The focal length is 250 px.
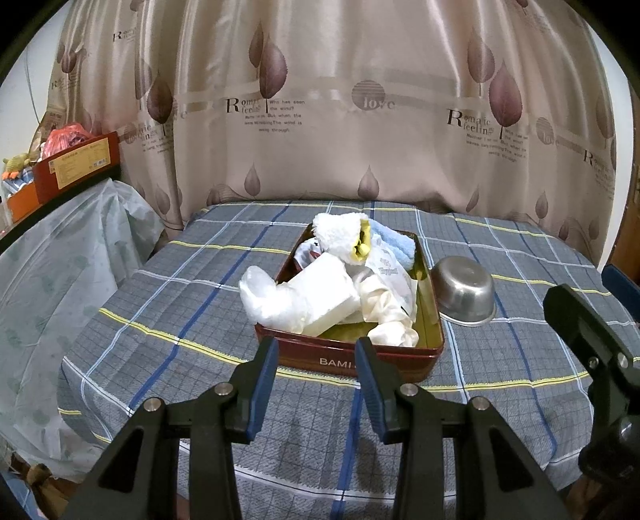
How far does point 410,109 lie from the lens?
43.2 cm

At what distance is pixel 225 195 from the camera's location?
0.634 meters

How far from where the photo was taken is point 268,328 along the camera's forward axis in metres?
0.210

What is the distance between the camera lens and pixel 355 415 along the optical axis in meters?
0.186

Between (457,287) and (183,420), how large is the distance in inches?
12.13

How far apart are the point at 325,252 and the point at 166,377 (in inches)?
8.83

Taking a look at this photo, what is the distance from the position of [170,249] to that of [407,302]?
445 mm

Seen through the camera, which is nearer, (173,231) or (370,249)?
(370,249)

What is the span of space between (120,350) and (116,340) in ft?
0.079

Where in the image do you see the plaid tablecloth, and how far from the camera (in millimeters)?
(160,328), 265 millimeters

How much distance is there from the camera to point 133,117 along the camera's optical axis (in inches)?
19.53

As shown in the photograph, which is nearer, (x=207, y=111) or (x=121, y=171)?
(x=207, y=111)

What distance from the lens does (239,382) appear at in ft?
0.263

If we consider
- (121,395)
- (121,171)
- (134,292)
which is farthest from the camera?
(121,171)

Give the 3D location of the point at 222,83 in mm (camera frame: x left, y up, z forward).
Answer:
(237, 486, 445)

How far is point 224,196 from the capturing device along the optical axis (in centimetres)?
63.6

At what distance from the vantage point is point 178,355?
0.234 meters

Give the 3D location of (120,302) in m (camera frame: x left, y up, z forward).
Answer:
(0.315, -0.043, 0.301)

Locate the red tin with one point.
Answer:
(349, 355)
